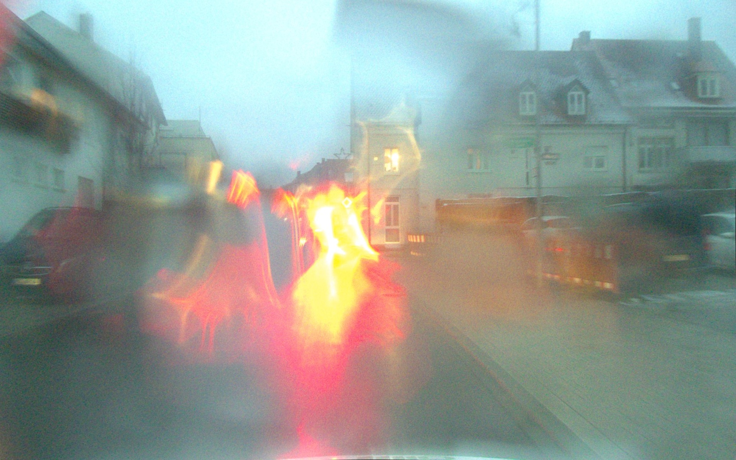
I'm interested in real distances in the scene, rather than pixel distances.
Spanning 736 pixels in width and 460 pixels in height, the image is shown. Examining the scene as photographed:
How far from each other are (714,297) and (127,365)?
394 inches

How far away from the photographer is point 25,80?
20595 millimetres

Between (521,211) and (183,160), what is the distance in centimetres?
5284

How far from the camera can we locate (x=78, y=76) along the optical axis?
24010mm

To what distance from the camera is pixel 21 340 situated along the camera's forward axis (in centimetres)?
1203

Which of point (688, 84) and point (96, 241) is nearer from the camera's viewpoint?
point (96, 241)

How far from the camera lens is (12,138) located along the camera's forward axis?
19.5m

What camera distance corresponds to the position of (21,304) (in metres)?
12.0

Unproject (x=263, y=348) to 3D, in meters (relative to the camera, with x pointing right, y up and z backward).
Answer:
(-1.35, -1.41, -7.50)

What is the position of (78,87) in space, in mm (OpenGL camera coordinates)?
(-12270, 5508, -25690)

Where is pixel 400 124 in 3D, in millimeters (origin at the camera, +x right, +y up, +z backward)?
(1498, 5479, -34980)

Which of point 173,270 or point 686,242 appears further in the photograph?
point 173,270

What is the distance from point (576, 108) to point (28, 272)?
31141 mm

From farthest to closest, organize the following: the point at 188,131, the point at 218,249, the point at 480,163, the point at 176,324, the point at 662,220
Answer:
the point at 188,131 > the point at 218,249 > the point at 480,163 > the point at 662,220 > the point at 176,324

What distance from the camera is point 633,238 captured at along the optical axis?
1294 cm

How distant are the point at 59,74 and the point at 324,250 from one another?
12.1 meters

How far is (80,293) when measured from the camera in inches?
498

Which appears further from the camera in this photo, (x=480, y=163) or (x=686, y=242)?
(x=480, y=163)

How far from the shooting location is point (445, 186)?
34.8 meters

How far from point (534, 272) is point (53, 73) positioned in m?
18.8

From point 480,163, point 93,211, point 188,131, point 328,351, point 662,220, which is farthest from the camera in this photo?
point 188,131

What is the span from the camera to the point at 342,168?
4484 cm

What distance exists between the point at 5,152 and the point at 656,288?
18556mm
